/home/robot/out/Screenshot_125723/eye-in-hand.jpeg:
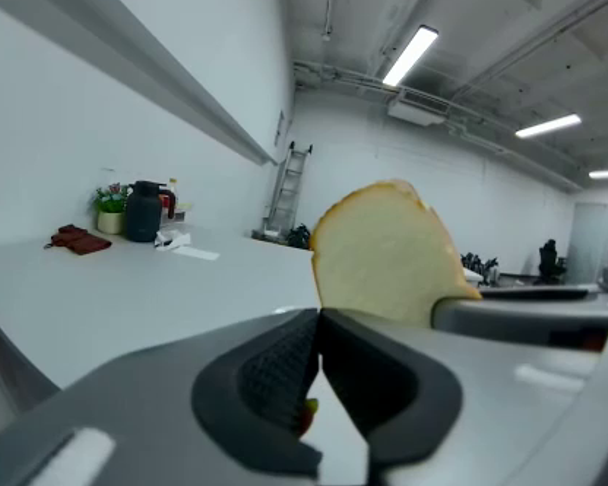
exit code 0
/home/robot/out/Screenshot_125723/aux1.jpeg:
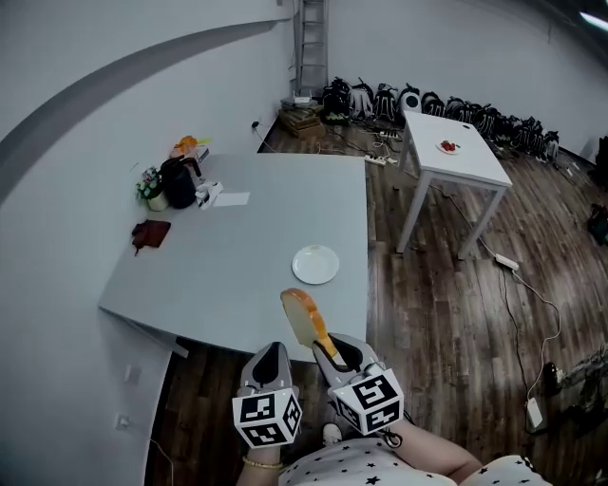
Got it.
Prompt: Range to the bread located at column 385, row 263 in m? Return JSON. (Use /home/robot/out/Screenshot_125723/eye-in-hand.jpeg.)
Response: {"result_m": 0.14}

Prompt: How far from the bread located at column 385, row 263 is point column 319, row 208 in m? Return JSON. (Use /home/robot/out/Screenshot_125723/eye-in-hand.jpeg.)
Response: {"result_m": 3.51}

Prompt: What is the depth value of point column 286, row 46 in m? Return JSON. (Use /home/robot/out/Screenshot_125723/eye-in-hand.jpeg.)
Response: {"result_m": 1.90}

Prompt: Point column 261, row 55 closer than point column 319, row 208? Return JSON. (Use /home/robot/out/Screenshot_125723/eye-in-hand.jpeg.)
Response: {"result": true}

